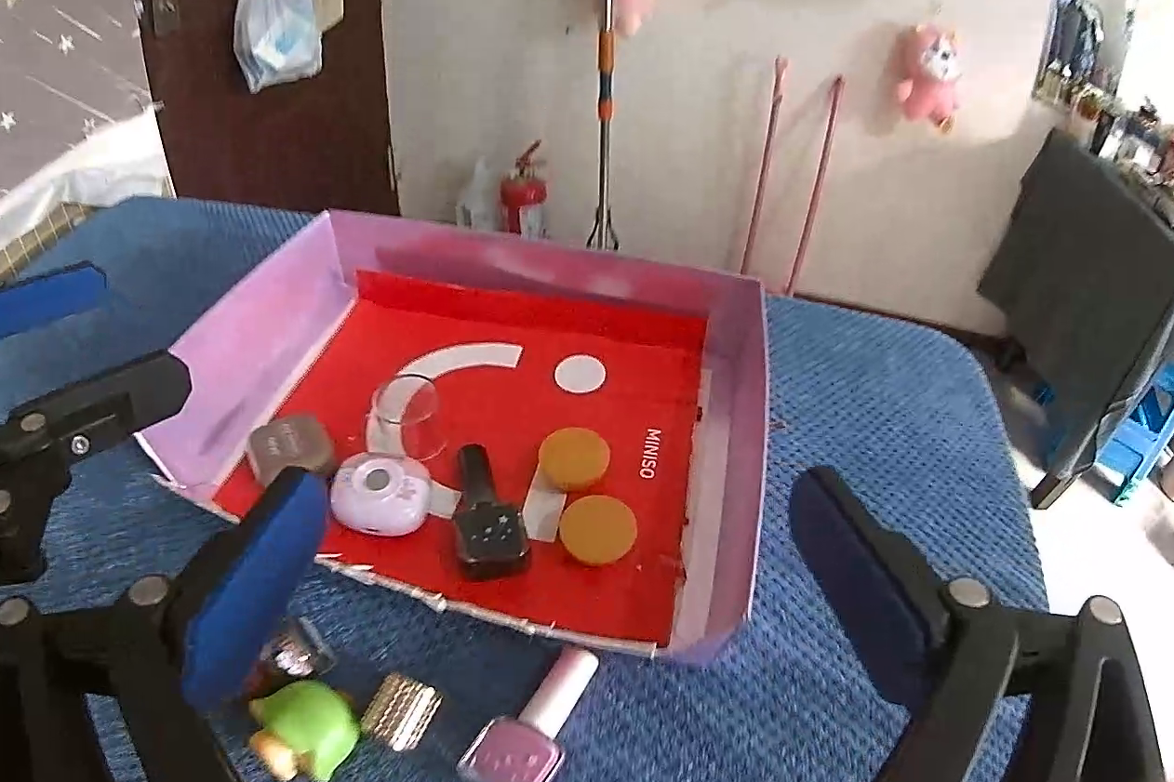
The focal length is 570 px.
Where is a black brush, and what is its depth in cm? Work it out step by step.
Position in the image: (487, 515)
Opposite edges: (452, 515), (515, 507)
Apparent span = sqrt((515 - 452)^2 + (515 - 507)^2) = 64 px
Real span ≈ 3.1 cm
Distance from the camera = focal length * real span / apparent span = 570 * 3.1 / 64 = 27.6 cm
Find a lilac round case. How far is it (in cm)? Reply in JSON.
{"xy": [380, 494], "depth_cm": 26.4}
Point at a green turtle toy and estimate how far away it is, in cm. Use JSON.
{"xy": [304, 729], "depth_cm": 16.3}
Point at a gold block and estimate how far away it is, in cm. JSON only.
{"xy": [402, 710], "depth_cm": 18.3}
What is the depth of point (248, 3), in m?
0.865
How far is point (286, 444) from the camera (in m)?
0.289
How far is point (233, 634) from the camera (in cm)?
6.7
